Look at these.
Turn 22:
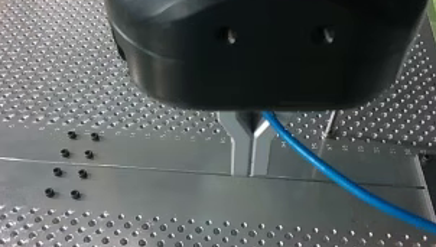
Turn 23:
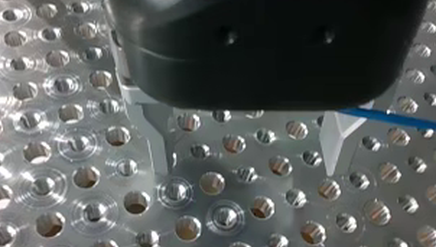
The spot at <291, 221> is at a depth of 0.157 m.
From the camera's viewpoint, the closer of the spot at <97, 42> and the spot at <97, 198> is the spot at <97, 198>.
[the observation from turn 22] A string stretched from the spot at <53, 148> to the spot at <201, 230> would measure 0.222 m.
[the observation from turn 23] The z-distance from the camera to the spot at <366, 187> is 0.171 m.
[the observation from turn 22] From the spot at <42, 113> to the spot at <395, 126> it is 0.480 m.
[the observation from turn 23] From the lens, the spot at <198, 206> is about 0.155 m away.
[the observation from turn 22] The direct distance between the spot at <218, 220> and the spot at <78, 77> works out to 0.316 m.
